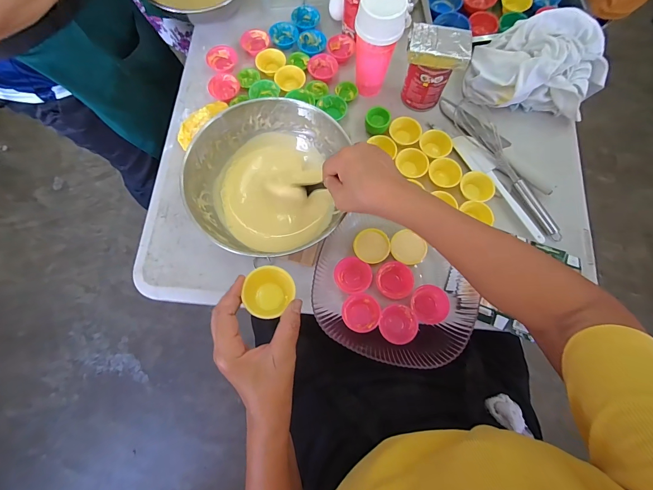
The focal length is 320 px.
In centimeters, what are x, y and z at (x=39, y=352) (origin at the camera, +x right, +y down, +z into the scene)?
(-106.0, 39.9, 116.4)

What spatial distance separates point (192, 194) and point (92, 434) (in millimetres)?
1123

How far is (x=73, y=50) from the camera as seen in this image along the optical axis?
0.512 meters

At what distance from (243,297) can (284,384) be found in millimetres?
98

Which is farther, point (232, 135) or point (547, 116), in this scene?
point (547, 116)

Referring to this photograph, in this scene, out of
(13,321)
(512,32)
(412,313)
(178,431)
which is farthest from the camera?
(13,321)

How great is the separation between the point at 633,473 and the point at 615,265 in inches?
56.68

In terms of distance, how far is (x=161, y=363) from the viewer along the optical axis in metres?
1.132

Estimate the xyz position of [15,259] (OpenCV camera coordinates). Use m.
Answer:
(-1.227, 0.056, 1.246)

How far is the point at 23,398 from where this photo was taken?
3.667 ft

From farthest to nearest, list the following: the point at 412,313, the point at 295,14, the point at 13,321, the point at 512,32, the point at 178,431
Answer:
the point at 13,321
the point at 178,431
the point at 295,14
the point at 512,32
the point at 412,313

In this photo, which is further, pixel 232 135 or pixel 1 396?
pixel 1 396

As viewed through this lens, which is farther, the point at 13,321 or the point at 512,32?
the point at 13,321

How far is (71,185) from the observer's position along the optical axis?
1.351 metres

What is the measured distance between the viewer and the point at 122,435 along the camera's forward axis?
1.074m

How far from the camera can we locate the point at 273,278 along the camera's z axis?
1.132ft

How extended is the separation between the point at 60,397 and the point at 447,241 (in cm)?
140.7

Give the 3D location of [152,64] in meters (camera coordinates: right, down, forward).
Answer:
(-0.350, -0.362, 0.633)

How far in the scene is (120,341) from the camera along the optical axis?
117.6 centimetres

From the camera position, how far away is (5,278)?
1.218m

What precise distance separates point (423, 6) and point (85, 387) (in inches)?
59.93

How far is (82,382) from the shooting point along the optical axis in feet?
3.686

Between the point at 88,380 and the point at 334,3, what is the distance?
1.395m
